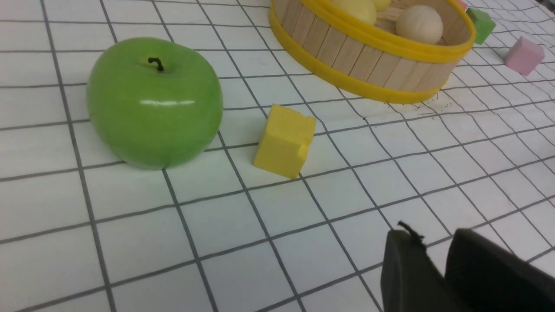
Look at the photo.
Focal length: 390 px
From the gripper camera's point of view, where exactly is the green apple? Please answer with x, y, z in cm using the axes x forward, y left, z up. (21.1, 6.7, 2.9)
